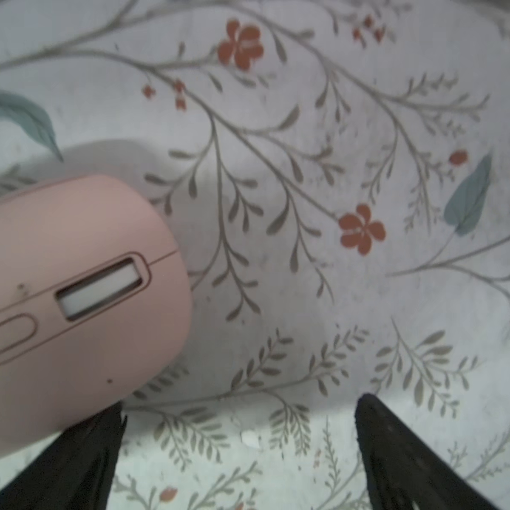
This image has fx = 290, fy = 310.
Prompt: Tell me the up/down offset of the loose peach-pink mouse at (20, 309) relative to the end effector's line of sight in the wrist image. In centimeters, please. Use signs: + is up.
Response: 4.6

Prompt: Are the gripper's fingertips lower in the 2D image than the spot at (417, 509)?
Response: no

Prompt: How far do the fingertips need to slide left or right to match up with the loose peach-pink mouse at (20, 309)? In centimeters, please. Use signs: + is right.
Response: -5.3

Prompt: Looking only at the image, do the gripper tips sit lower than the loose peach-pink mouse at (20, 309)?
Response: yes

